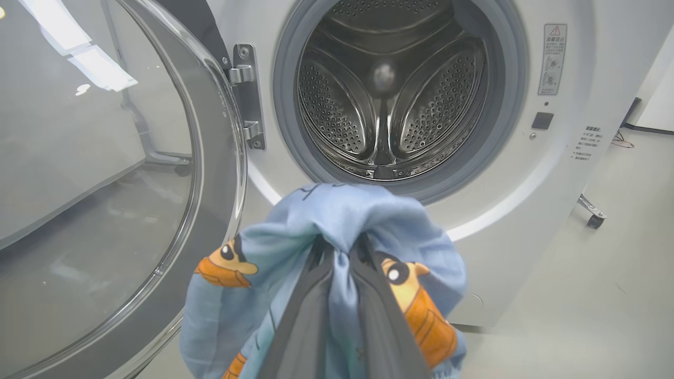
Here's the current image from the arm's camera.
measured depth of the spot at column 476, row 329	22.0 inches.
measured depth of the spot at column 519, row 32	11.3 inches.
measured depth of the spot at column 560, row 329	22.4 inches.
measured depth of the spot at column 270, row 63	13.3 inches.
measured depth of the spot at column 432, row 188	15.7 inches.
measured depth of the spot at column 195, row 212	10.3 inches.
